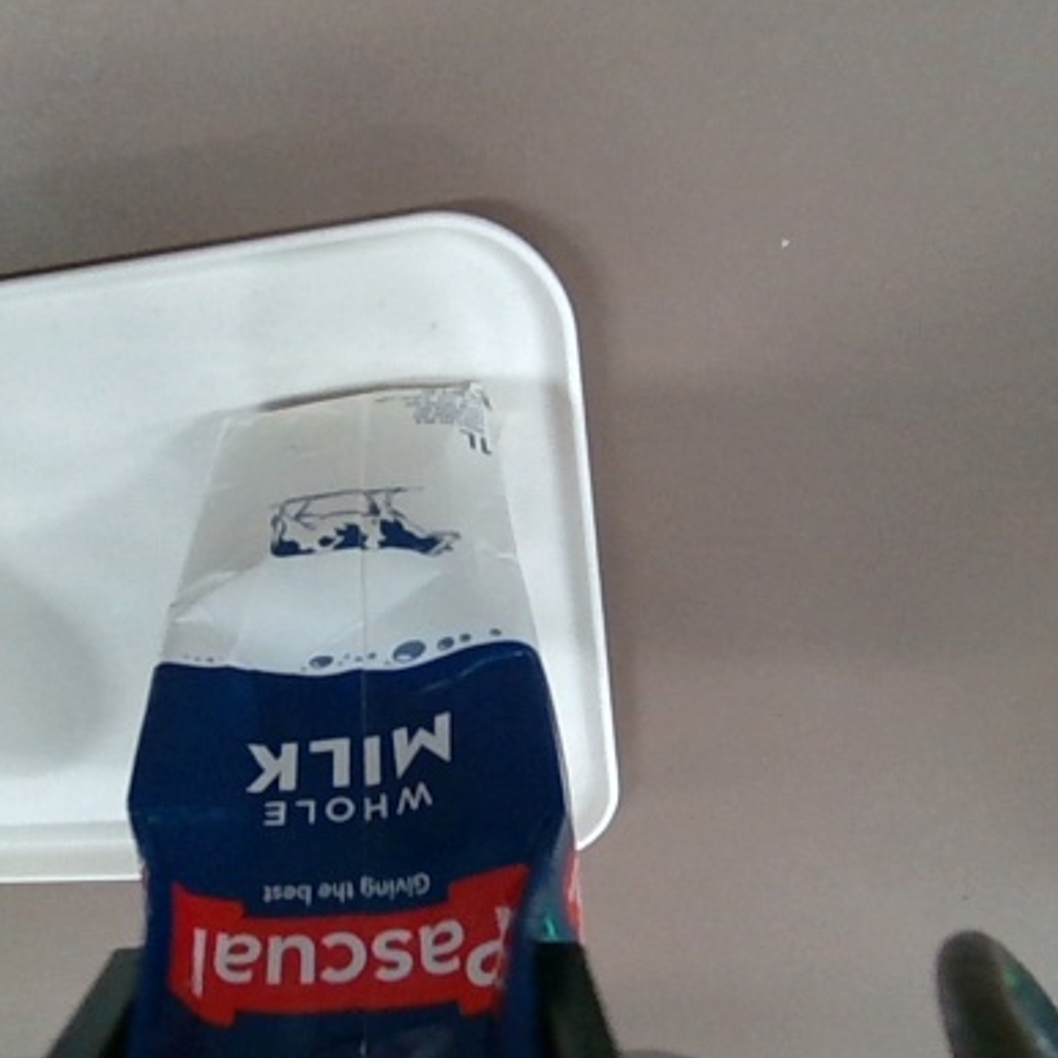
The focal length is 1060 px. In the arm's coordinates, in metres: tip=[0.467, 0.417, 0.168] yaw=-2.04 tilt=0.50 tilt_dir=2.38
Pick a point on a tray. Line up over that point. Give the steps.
Tray: at (6, 438)
Spot straight below the gripper: (458, 493)
Error right in the image ≈ -0.129 m
Error up in the image ≈ 0.014 m
Image right, in the arm's axes = (cos(yaw), sin(yaw)) = (cos(-2.04), sin(-2.04)) = (-0.452, -0.892)
Image up, in the arm's axes = (-sin(yaw), cos(yaw)) = (0.892, -0.452)
Move = error right · image right + error up · image up = -0.129 · (-0.452, -0.892) + 0.014 · (0.892, -0.452) = (0.071, 0.109) m
Goal = tip + move = (0.467, 0.417) + (0.071, 0.109) = (0.538, 0.526) m
Distance to move = √(0.071² + 0.109²) = 0.130 m
Lined up to begin with (within 0.02 m)? 0.130 ≥ 0.02, so no
